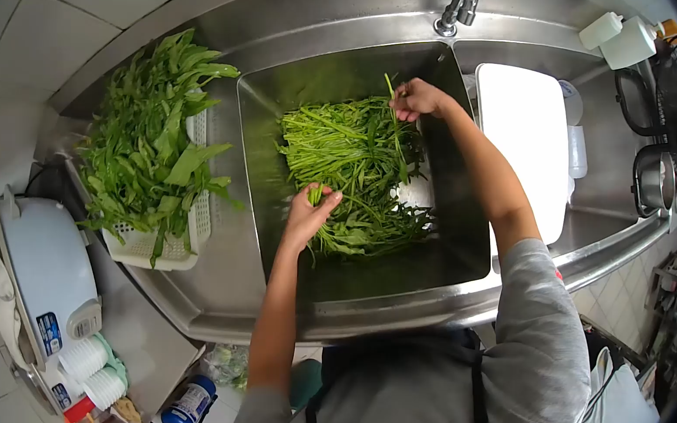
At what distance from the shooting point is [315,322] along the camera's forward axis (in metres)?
0.475

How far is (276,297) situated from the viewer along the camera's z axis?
1.214 feet

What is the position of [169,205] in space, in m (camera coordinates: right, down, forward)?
(-0.231, -0.006, 0.314)

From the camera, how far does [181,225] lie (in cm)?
35.5

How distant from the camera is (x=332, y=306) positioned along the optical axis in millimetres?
467

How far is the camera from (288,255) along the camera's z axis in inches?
15.52

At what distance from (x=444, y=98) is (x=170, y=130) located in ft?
1.349

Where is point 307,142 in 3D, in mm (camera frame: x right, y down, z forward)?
(-83, -183, 696)

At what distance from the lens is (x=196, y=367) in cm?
111.0

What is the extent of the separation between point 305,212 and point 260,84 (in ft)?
1.348

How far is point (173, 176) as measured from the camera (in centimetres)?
28.4

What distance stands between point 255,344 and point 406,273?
497 mm

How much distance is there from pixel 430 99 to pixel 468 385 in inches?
15.65

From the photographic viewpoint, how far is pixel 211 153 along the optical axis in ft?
1.111

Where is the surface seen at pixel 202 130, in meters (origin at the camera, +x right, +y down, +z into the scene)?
(-0.244, -0.147, 0.423)

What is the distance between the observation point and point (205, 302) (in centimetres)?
50.2
